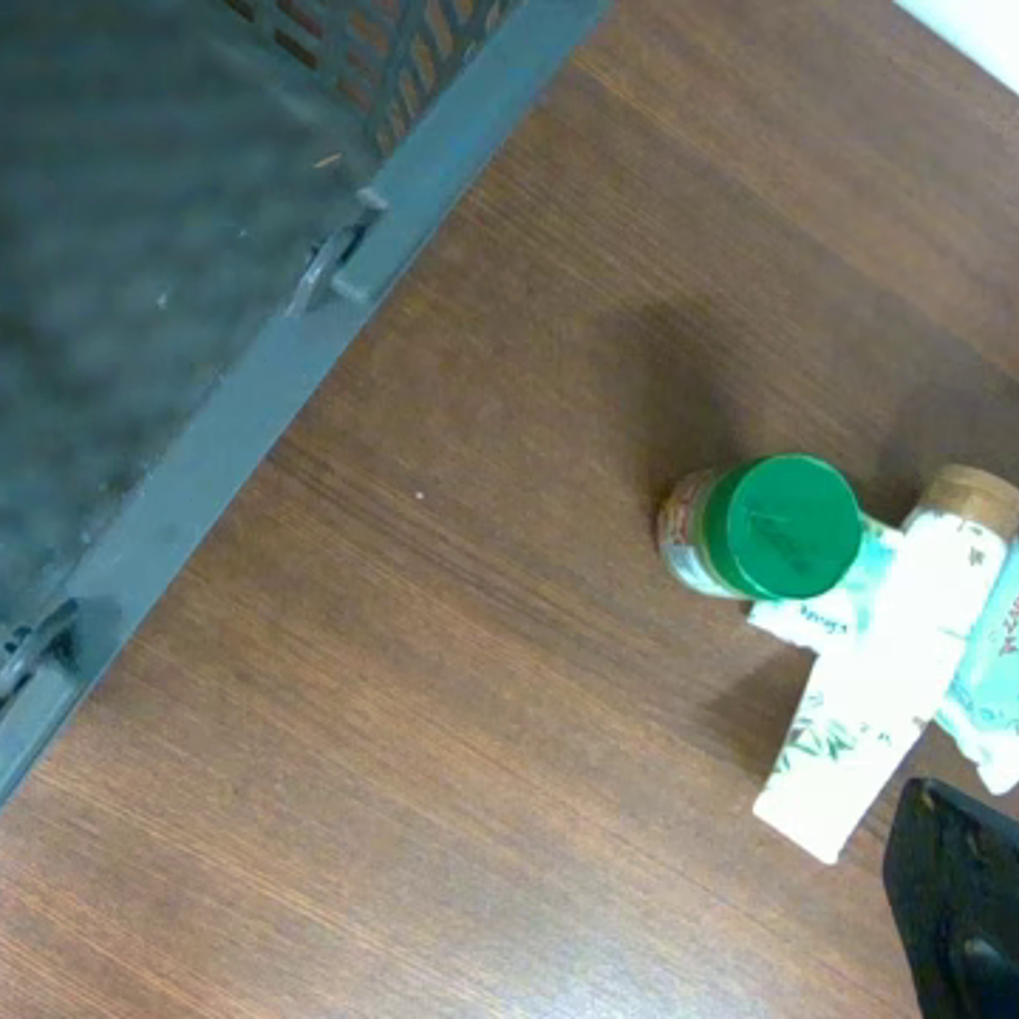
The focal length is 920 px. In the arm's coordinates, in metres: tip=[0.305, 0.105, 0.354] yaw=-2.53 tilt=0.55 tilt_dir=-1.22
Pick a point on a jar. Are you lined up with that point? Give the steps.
Jar: at (762, 525)
Going straight down, the gripper lands at: (322, 630)
Error right in the picture ≈ 0.189 m
Error up in the picture ≈ 0.052 m
Picture right, in the arm's axes = (cos(yaw), sin(yaw)) = (cos(-2.53), sin(-2.53)) = (-0.819, -0.574)
Picture up, in the arm's axes = (-sin(yaw), cos(yaw)) = (0.574, -0.819)
Move = error right × picture right + error up × picture up = 0.189 × (-0.819, -0.574) + 0.052 × (0.574, -0.819) = (-0.125, -0.151) m
New position = tip + move = (0.305, 0.105) + (-0.125, -0.151) = (0.180, -0.046) m
Distance to move = √((-0.125)² + (-0.151)²) = 0.196 m
Lined up (within 0.02 m)? 0.196 ≥ 0.02, so no
